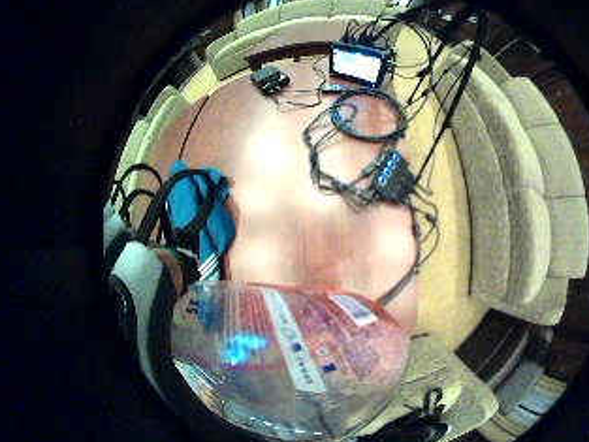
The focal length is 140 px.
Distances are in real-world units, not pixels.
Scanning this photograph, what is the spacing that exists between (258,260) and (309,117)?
0.309 m

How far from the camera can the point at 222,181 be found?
0.927 feet

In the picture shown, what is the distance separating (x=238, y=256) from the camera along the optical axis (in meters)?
0.271

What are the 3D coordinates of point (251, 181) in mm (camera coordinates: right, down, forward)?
(-87, -76, 277)

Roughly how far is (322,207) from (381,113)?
26.3cm

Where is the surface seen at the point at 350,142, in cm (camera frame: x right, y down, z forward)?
(10.3, -15.9, 24.4)

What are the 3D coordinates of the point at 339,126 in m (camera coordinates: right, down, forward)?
(0.081, -0.192, 0.245)

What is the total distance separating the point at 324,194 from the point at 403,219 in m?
0.151

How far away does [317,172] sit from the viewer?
0.240 metres

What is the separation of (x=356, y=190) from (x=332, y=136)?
131 mm

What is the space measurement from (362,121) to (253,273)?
1.250 ft

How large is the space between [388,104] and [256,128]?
0.317 meters

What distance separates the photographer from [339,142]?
0.818 feet

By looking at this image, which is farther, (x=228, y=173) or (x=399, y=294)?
(x=228, y=173)

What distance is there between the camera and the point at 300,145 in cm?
26.4

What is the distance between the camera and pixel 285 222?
0.831 feet

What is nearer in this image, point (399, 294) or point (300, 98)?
point (399, 294)

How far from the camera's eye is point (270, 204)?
26.3cm

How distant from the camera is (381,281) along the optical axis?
0.204 m

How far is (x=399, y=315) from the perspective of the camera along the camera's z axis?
0.186 metres
